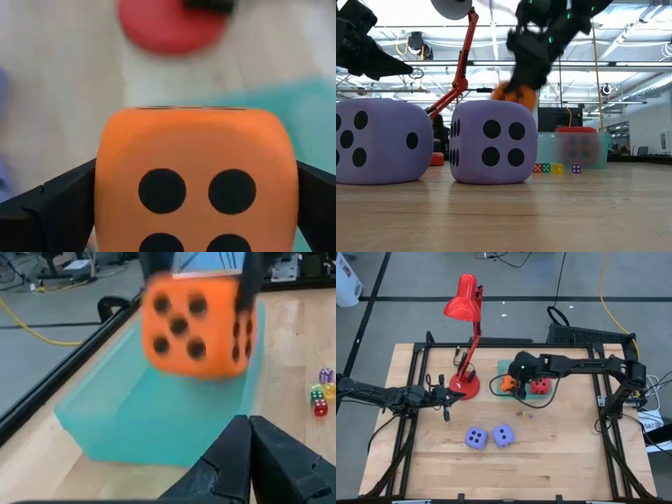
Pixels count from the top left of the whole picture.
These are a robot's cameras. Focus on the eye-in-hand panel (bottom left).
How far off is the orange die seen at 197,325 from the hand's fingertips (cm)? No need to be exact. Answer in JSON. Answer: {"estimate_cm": 17}
